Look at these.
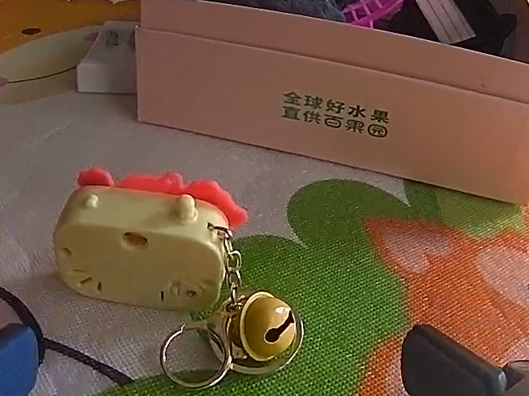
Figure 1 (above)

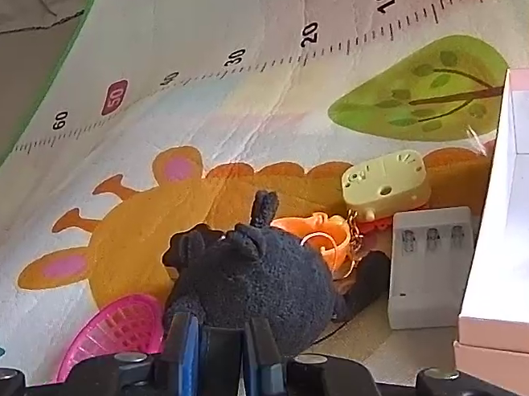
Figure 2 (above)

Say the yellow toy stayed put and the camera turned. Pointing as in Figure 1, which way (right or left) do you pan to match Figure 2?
Left.
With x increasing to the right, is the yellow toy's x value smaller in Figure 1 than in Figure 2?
Yes.
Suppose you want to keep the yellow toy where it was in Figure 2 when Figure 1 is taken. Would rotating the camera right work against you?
Yes.
